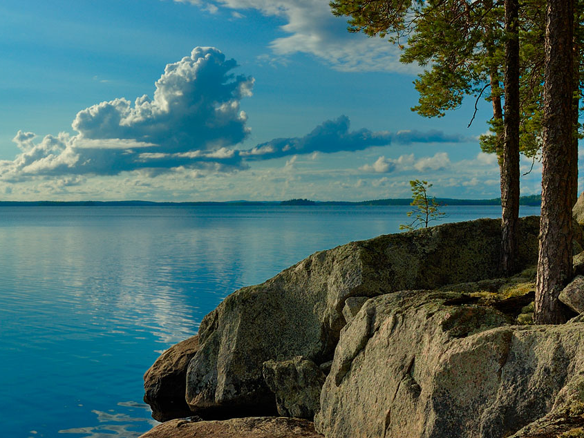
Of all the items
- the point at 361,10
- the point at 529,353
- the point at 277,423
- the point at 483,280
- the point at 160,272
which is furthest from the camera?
the point at 160,272

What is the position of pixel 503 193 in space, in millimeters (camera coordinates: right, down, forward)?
(7476, -890, 17312)

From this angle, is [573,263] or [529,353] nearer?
[529,353]

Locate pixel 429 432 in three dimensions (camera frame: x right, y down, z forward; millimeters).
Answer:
(2186, 3400, 7813)

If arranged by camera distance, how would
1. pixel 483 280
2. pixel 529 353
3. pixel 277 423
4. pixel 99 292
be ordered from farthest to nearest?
pixel 99 292 → pixel 483 280 → pixel 277 423 → pixel 529 353

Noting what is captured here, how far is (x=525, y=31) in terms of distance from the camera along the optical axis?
1823cm

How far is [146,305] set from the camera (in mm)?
35750

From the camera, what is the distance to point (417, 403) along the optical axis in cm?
835

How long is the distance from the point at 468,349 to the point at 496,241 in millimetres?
10180

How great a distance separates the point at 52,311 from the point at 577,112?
106ft

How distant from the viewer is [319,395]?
12454 mm

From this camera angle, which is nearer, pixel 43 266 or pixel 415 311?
pixel 415 311

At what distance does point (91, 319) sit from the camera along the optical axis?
3149 cm

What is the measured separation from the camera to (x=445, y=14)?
60.3ft

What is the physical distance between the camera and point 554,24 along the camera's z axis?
11153 millimetres

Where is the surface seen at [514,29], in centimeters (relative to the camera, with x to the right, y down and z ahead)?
(768, -655, 1690)

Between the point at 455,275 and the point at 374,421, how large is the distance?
7955 millimetres

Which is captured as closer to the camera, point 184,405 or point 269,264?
point 184,405

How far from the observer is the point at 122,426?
16.8m

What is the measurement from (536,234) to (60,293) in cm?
3521

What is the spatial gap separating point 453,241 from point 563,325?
8.95 meters

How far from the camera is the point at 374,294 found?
13.9 metres

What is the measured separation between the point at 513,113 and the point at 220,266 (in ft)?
138
